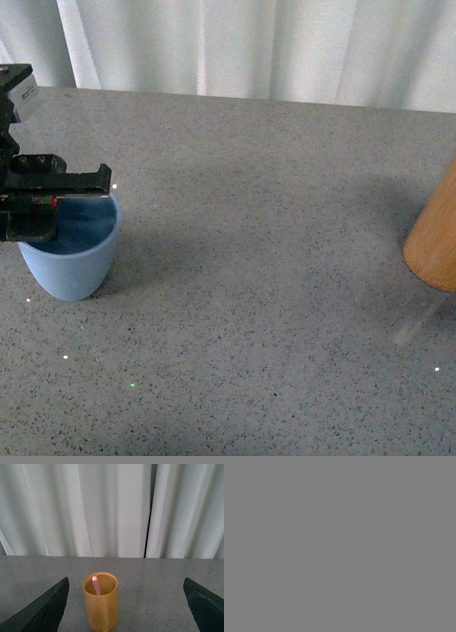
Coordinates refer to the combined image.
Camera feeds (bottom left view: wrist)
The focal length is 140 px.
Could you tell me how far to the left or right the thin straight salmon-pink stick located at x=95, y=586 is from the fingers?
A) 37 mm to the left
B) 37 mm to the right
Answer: A) 37 mm to the left
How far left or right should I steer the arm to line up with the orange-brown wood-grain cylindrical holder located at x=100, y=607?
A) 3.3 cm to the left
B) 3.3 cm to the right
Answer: A) 3.3 cm to the left
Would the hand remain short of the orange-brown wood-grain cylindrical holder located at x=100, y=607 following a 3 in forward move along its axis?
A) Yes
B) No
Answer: A) Yes
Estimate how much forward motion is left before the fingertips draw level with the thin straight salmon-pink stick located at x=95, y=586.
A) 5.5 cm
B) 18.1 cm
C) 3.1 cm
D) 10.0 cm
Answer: D) 10.0 cm
